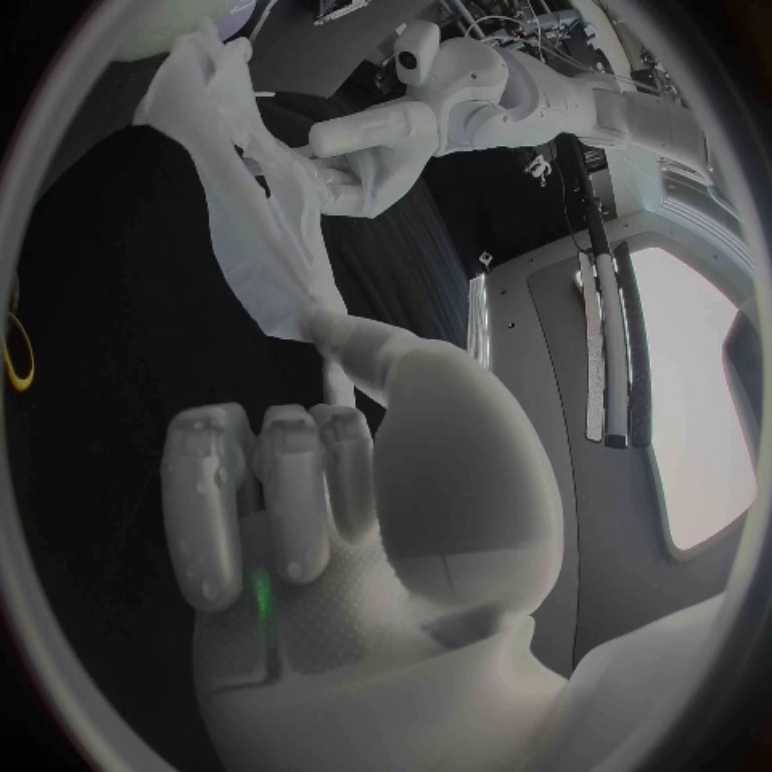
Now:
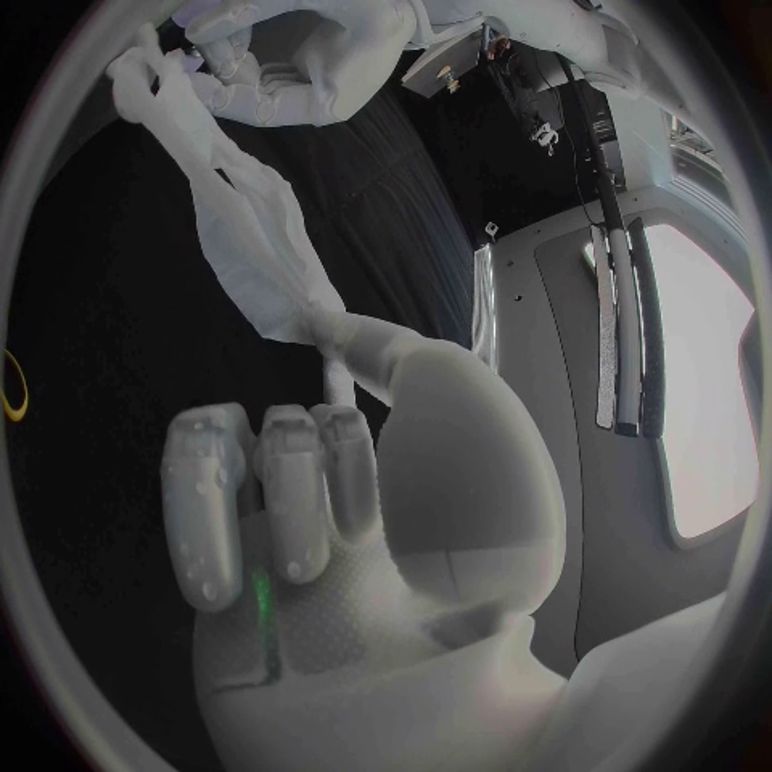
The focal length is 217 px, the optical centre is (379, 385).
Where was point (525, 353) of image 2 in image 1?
[518, 378]
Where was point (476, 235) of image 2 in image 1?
[471, 264]
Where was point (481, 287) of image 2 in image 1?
[475, 311]
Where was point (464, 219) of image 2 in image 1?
[459, 250]
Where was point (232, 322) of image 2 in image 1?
[236, 335]
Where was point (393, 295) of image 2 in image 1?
[390, 320]
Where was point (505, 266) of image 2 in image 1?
[499, 294]
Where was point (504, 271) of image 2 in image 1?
[497, 299]
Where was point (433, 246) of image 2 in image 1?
[429, 275]
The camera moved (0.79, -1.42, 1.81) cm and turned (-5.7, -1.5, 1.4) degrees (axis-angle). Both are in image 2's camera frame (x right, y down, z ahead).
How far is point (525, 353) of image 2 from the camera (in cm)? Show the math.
Match in image 1: (518, 378)
Lens distortion: too large to triangulate
Estimated depth ~ 146.9 cm
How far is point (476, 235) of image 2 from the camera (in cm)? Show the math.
Match in image 1: (471, 264)
Lens distortion: too large to triangulate
Estimated depth ~ 242.6 cm
